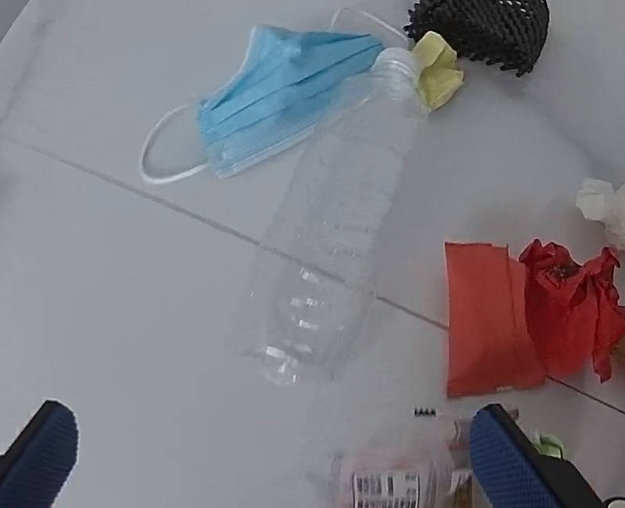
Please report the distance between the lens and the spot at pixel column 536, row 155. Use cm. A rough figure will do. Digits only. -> 31
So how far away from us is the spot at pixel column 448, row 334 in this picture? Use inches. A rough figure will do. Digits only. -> 10
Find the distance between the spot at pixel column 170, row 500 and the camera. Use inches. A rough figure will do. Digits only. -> 8
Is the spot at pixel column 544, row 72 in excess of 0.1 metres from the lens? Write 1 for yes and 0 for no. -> 1
